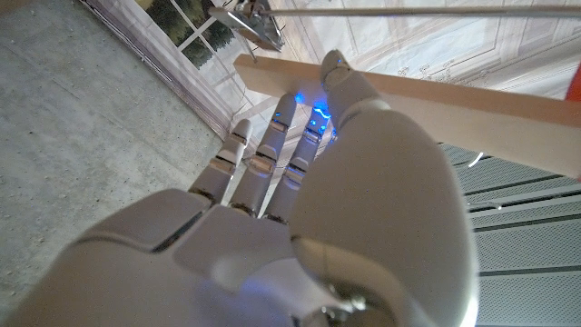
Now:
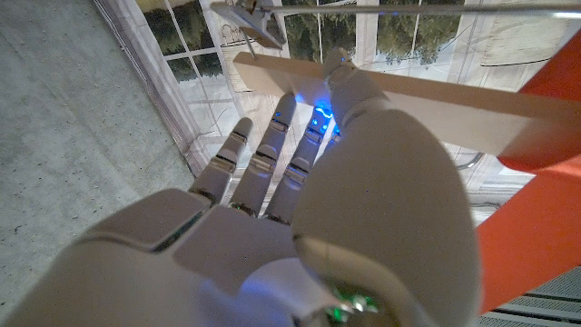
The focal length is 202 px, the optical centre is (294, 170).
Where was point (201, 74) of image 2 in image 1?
[215, 50]
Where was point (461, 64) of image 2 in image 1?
out of view
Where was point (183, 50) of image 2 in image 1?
[191, 31]
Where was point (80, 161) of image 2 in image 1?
[151, 171]
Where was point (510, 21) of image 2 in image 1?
out of view
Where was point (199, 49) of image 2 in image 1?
[205, 22]
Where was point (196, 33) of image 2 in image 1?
[197, 4]
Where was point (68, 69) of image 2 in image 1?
[111, 95]
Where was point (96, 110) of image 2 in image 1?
[145, 124]
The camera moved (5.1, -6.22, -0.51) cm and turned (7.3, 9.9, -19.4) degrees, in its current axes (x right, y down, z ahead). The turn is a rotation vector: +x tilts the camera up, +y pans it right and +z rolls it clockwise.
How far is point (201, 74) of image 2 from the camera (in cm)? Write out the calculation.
Same point in image 1: (215, 50)
Lens distortion: small, but non-square pixels can throw off triangulation
Depth ≈ 56.9 cm
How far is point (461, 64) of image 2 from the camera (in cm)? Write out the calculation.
Same point in image 1: out of view, so can't triangulate
Depth ≈ 42.0 cm
